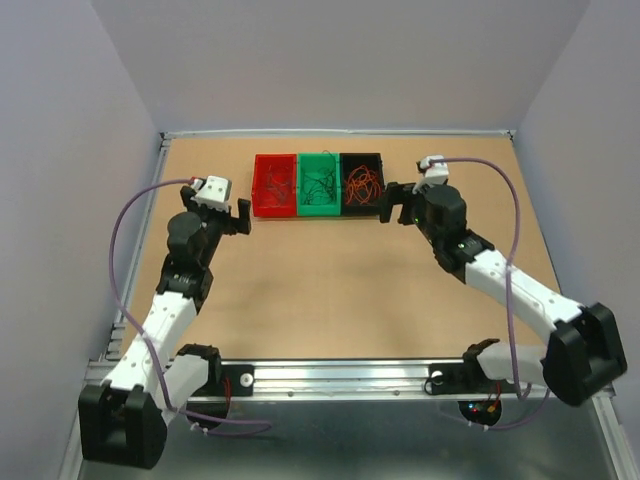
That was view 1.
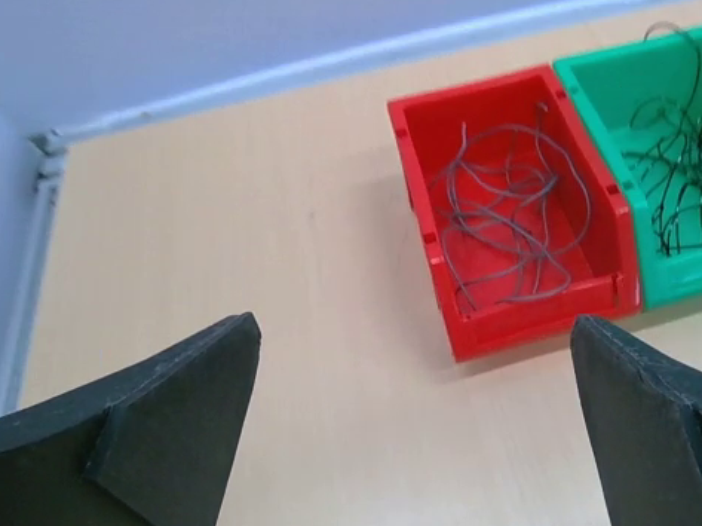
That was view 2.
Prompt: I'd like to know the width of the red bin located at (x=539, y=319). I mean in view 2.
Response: Probably around 0.121 m.

